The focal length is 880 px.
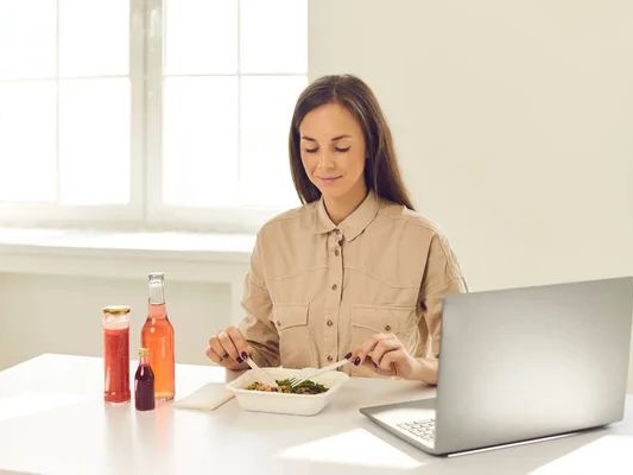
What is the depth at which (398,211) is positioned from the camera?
209 centimetres

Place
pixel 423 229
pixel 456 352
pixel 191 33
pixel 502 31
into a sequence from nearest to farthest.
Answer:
pixel 456 352 < pixel 423 229 < pixel 502 31 < pixel 191 33

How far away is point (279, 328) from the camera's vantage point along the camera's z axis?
2066 millimetres

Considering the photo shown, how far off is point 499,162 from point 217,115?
1198 millimetres

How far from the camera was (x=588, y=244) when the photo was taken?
2915mm

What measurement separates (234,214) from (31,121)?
104 cm

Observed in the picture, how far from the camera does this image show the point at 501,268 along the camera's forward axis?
9.81 ft

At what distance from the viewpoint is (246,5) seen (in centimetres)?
349

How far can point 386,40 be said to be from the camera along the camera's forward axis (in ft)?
10.0

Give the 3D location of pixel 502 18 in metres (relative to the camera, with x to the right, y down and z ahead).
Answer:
(0.63, -0.73, 2.94)

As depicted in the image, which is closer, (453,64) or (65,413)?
(65,413)

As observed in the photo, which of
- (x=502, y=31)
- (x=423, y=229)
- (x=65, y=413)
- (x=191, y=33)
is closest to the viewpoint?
(x=65, y=413)

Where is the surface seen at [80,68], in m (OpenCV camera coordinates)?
(-1.00, -0.72, 3.71)

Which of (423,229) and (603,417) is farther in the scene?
(423,229)

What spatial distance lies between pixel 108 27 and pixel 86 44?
124 mm

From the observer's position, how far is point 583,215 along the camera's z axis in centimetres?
292

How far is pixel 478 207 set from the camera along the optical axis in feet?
9.86

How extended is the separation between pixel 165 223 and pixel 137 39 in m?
0.76

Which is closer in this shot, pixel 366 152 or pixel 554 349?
pixel 554 349

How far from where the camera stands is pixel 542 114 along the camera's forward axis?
2937 millimetres

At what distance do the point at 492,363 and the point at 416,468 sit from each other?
0.66ft

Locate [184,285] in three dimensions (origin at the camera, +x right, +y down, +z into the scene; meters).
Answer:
(-0.51, 0.19, 3.39)

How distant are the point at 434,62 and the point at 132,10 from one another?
1335 mm
